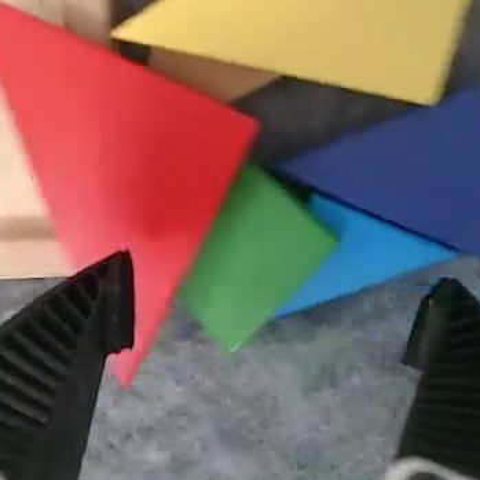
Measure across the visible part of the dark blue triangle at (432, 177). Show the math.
True size ~ 3.4 cm
Edge pixels: (411, 231), (469, 90)
Size in the image = sqrt((469 - 411)**2 + (231 - 90)**2) = 152 px
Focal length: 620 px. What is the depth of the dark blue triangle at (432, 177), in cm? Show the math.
Distance from the camera = focal length * true size / size in the image = 620 * 3.4 / 152 = 13.9 cm
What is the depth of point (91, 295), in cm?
11.9
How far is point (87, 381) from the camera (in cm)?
10.5
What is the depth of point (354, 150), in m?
0.14
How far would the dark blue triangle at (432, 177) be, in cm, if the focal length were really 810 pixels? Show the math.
Distance from the camera = focal length * true size / size in the image = 810 * 3.4 / 152 = 18.1 cm
